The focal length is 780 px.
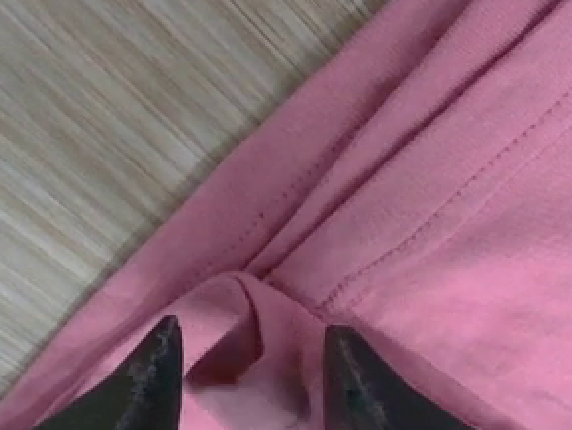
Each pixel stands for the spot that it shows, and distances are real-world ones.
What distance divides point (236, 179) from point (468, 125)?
0.044 metres

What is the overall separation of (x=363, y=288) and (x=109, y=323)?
54 millimetres

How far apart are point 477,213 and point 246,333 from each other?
0.052m

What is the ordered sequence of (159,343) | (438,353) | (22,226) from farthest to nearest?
(438,353) → (22,226) → (159,343)

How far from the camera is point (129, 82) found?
0.449 feet

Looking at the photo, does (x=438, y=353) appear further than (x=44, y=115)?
Yes

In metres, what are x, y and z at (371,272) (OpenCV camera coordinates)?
(0.017, 0.012, 0.160)

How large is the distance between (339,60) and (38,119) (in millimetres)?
55

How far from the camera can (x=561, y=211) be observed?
0.512ft

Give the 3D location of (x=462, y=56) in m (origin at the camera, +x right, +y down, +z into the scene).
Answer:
(0.030, -0.027, 0.136)

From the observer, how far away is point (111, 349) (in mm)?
168

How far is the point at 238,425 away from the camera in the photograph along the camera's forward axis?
0.163 metres

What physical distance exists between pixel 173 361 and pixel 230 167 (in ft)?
0.125

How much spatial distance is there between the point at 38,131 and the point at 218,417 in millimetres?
69

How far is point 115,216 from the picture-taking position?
0.151m

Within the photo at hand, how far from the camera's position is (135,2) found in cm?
12.9

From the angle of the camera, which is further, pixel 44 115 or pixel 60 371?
pixel 60 371

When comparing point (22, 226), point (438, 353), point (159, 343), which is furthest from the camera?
point (438, 353)

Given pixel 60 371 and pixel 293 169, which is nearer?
pixel 293 169

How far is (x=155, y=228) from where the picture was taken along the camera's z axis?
0.504ft

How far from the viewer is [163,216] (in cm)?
15.2

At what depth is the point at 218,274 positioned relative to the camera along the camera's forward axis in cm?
15.7

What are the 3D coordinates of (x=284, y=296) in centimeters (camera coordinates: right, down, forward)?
(0.0, 1.6, 15.7)
